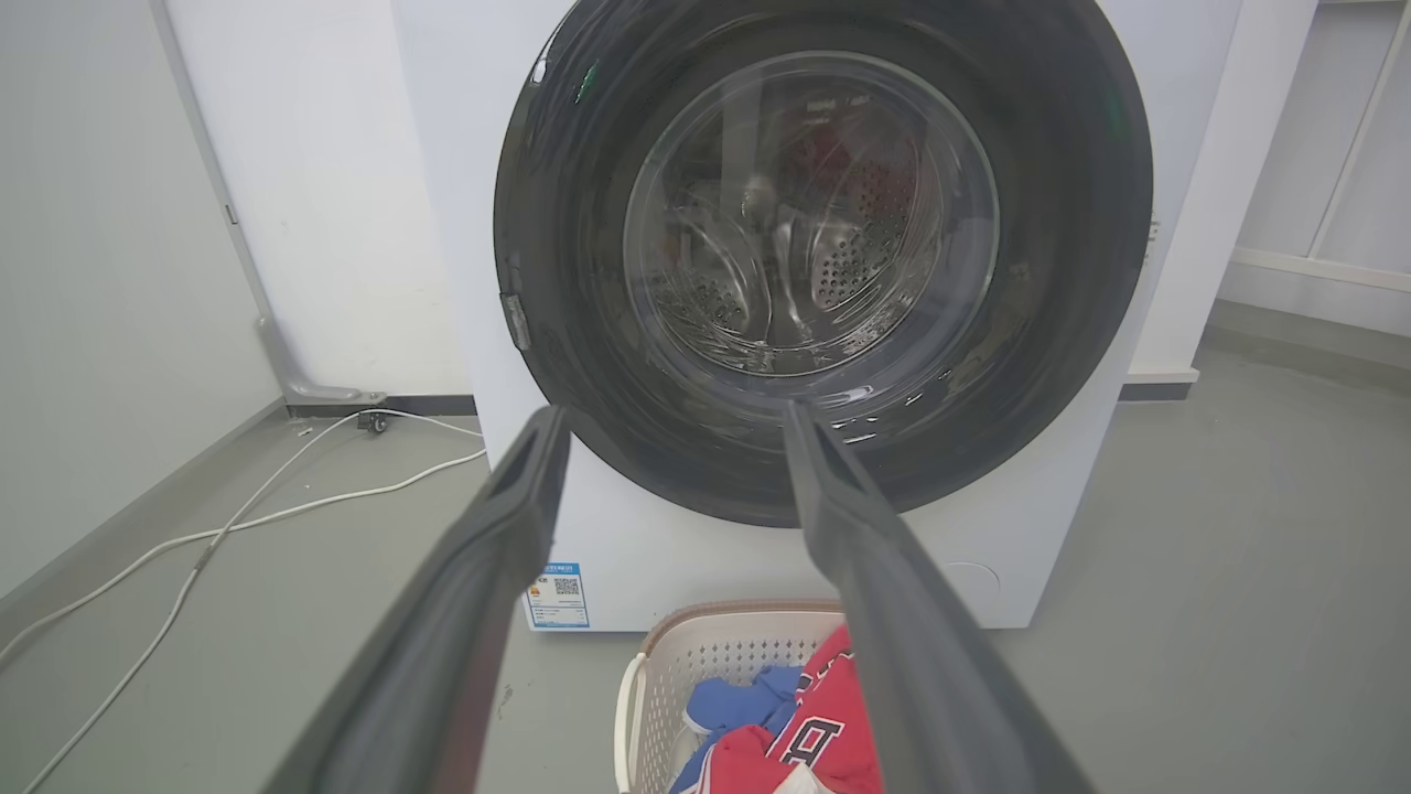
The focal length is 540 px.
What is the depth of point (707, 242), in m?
0.47
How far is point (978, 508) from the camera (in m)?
0.55
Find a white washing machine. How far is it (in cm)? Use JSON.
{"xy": [786, 200], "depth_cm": 45.3}
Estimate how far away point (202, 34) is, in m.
0.86
